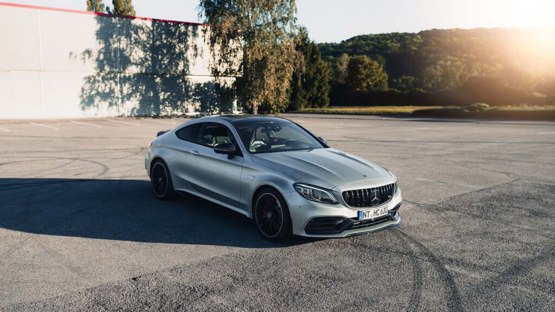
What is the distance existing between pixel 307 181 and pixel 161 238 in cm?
193

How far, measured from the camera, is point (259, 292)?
432cm

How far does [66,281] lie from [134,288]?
686 mm

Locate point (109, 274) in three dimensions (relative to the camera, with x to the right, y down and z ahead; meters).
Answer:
(-1.63, 1.15, 4.69)

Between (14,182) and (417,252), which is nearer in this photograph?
(417,252)

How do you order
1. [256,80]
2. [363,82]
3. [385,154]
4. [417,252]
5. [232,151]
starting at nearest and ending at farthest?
[417,252] → [232,151] → [385,154] → [256,80] → [363,82]

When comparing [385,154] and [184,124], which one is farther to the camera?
[385,154]

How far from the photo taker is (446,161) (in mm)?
13102

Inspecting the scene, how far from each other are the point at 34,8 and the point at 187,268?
101 ft

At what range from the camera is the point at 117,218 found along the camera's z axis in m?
6.87

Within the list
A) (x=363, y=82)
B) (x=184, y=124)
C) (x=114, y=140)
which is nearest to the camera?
(x=184, y=124)

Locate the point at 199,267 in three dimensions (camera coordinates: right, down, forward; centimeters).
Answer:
(-80, 114, 494)

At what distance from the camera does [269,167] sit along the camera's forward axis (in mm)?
5969

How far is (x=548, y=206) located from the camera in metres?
7.86

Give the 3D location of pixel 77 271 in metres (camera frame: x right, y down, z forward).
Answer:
(-1.97, 1.14, 4.78)

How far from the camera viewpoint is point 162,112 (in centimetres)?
3647

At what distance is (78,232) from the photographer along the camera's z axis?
6.14m

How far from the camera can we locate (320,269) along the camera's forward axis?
4941 millimetres

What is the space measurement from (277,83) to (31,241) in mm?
27744

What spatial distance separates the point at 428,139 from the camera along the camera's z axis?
20.1 m

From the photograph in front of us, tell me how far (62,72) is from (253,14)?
13.1 m

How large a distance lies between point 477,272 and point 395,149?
1128 centimetres

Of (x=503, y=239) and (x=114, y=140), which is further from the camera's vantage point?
(x=114, y=140)
